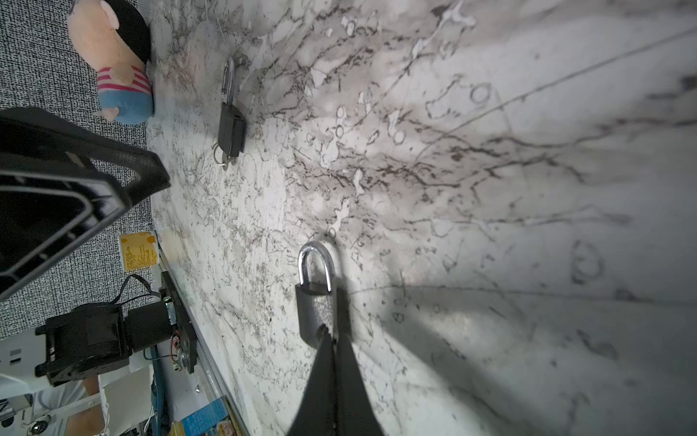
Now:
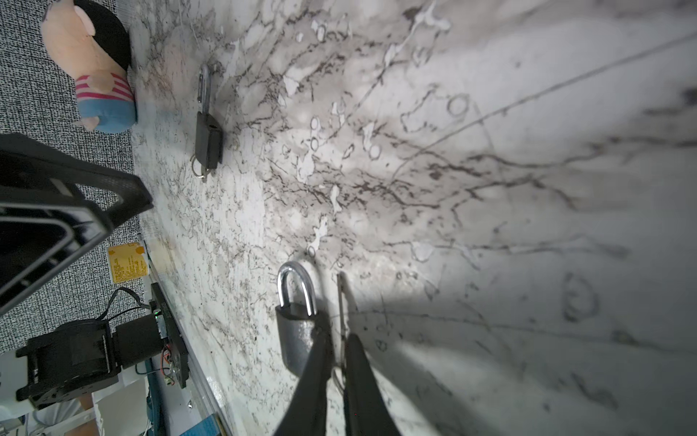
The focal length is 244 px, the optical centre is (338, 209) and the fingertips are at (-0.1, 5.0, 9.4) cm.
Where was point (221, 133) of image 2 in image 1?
[244, 123]
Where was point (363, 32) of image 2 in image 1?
[392, 28]
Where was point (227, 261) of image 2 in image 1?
[244, 246]
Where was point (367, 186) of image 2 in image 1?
[390, 169]
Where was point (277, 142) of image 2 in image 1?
[301, 131]
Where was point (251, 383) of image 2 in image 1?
[263, 363]
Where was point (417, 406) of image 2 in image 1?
[431, 372]
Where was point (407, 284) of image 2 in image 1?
[425, 258]
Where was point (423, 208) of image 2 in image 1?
[443, 188]
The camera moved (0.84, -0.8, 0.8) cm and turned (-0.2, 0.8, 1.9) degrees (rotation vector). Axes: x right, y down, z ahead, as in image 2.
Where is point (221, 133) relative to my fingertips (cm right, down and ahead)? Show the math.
Same point in image 1: (244, 123)
Lens distortion: small
Without the rotation = (244, 123) rotated by (0.2, -0.8, -1.9) degrees = (237, 125)
Parallax in x = 237 - 221 = 16 px
Pixels from centre = 237 - 338 = -101 px
Depth = (focal length * move right - pixels from centre * move ahead) / parallax = (244 * 0.84 - (-101) * 0.8) / 16 = (204.96 - (-80.8)) / 16 = 285.76 / 16 = 17.9 cm
Right of the camera: about -8.6 cm
Down from the camera: about -5.2 cm
Offset = (right, down, depth) - fingertips = (-8.6, -5.2, 17.9) - (-0.1, 5.0, 9.4) = (-8.5, -10.2, 8.5) cm
Between the fingers? no
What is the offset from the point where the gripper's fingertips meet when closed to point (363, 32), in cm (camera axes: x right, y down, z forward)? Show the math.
Same point in image 1: (392, 28)
Lens distortion: small
Without the rotation = (392, 28) rotated by (0.2, -0.8, -1.9) degrees = (383, 26)
Parallax in x = 383 - 363 = 20 px
Pixels from centre = 383 - 338 = 45 px
Depth = (focal length * move right - pixels from centre * move ahead) / parallax = (244 * 0.84 - 45 * 0.8) / 20 = (204.96 - 36) / 20 = 168.96 / 20 = 8.4 cm
Right of the camera: about 0.9 cm
Down from the camera: about -5.7 cm
Offset = (right, down, depth) - fingertips = (0.9, -5.7, 8.4) - (-0.1, 5.0, 9.4) = (1.0, -10.7, -1.0) cm
Between the fingers? no
